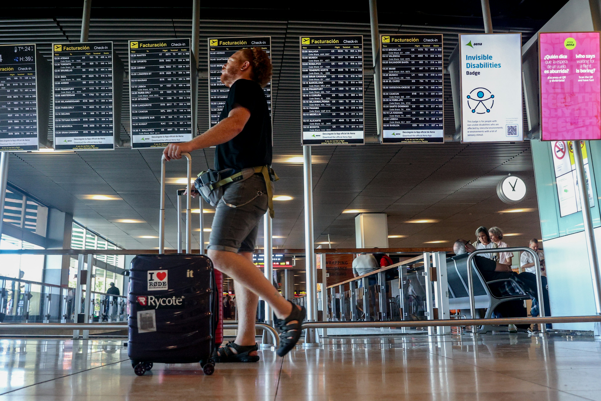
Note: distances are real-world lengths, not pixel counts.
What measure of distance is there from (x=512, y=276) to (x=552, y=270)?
0.56m

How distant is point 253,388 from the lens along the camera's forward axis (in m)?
1.77

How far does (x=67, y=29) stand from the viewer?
5285mm

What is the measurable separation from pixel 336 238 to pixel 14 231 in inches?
468

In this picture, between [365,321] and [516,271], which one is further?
[516,271]

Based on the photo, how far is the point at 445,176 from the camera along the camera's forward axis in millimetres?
11289

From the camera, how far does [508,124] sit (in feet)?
13.9

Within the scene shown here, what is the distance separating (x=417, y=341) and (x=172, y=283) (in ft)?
9.54

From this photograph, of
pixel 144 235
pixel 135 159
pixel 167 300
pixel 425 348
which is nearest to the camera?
pixel 167 300

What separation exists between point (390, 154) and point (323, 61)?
5222 millimetres

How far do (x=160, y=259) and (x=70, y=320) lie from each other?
506 centimetres

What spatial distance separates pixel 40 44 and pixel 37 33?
0.17 meters

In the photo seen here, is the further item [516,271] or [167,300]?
[516,271]

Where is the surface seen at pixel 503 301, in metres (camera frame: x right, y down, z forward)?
(2.12, 1.05, 5.20)

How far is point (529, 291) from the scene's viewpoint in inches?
211

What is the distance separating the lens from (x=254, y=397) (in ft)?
5.11

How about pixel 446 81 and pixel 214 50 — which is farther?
pixel 446 81

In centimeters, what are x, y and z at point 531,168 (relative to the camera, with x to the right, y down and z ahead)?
(505, -70, 1091)

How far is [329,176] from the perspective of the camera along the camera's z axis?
1105 cm

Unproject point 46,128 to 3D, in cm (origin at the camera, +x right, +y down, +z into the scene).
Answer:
(-231, -66, 454)

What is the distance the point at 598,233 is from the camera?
14.6 ft

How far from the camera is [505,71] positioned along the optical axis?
4.28 meters

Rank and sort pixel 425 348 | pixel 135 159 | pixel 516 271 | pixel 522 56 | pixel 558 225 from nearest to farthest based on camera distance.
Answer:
pixel 425 348 < pixel 522 56 < pixel 558 225 < pixel 516 271 < pixel 135 159
